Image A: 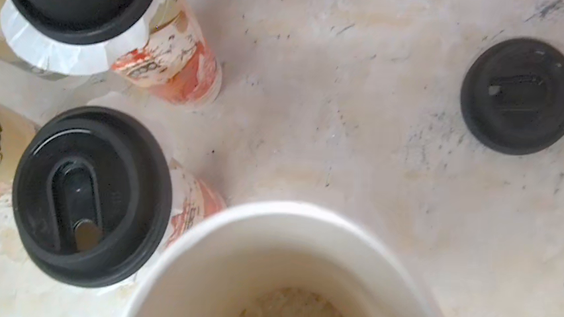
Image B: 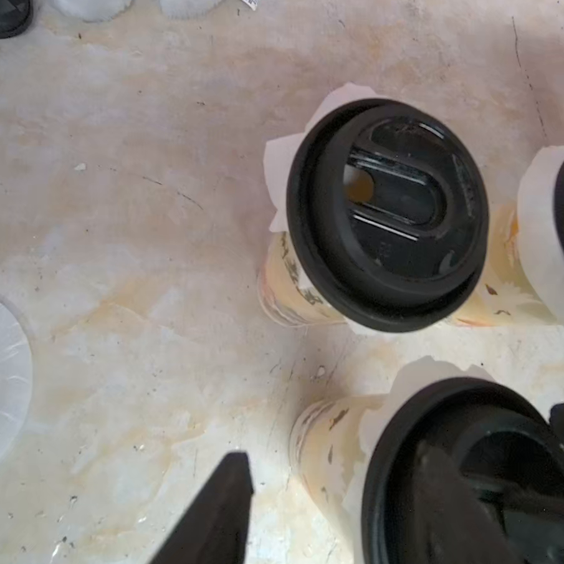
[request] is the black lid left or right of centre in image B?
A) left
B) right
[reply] B
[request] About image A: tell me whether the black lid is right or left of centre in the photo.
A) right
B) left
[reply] B
